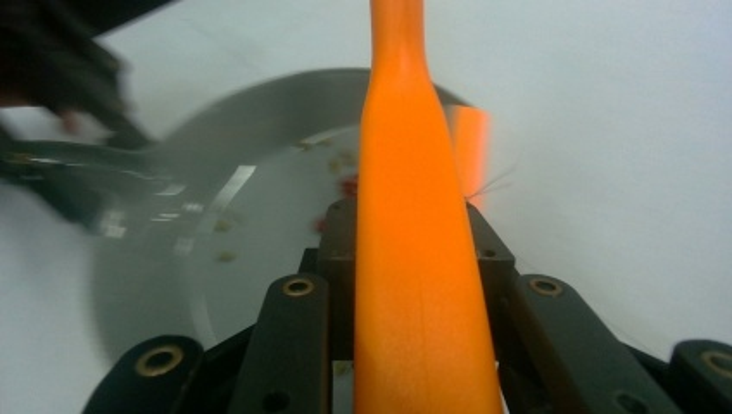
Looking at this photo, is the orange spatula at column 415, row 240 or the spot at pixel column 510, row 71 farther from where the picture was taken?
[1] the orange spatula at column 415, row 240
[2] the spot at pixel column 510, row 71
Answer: 2
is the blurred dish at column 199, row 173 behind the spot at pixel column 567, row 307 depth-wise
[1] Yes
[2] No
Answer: 1
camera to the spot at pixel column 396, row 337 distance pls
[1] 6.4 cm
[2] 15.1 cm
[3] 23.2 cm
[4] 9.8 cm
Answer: 1
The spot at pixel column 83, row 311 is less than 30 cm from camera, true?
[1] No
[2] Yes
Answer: 2
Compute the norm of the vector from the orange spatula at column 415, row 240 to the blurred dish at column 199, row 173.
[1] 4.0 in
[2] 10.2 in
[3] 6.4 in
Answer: 3
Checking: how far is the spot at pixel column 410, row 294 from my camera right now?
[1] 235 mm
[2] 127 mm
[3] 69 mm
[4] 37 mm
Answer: 3
